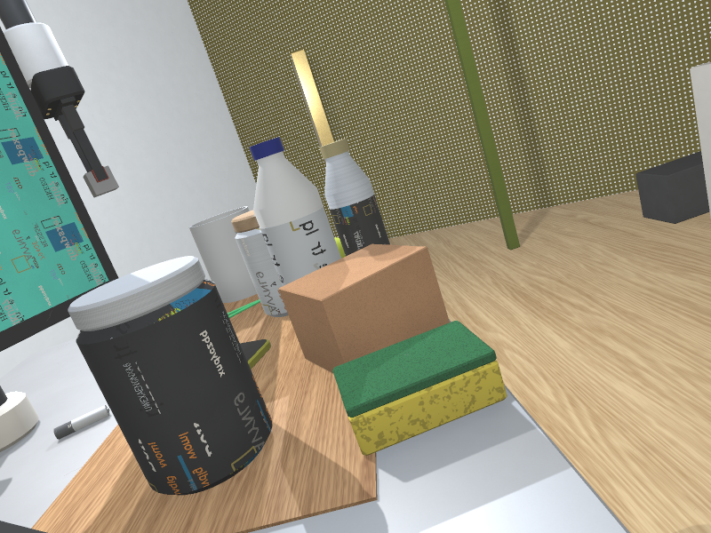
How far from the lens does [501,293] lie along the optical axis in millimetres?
2116

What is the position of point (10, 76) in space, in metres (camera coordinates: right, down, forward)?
(-0.246, -0.135, 0.360)

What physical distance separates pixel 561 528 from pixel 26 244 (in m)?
0.367

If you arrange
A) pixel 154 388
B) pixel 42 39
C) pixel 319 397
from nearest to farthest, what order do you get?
pixel 154 388, pixel 319 397, pixel 42 39

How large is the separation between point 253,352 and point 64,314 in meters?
0.159

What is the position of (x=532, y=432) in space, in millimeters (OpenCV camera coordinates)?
(90, 85, 258)

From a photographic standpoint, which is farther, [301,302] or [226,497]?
[301,302]

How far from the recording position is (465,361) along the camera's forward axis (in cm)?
27.8

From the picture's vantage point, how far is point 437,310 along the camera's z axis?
0.399 m

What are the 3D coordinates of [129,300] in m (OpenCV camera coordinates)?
(-0.119, 0.018, 0.265)

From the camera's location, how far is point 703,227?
6.863ft

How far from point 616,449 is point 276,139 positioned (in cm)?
105.6

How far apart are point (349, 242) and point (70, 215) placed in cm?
26.4

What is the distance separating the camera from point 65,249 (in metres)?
0.375

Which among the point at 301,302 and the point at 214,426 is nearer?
the point at 214,426

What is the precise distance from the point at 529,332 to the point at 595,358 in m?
0.286

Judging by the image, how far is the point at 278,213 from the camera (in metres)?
0.454

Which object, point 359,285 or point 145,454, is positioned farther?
point 359,285

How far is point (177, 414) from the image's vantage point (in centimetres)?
27.9

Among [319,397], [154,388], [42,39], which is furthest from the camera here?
[42,39]

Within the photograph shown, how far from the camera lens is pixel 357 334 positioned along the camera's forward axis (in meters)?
0.363

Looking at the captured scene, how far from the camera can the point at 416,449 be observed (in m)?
0.274

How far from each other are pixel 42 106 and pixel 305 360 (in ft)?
1.902
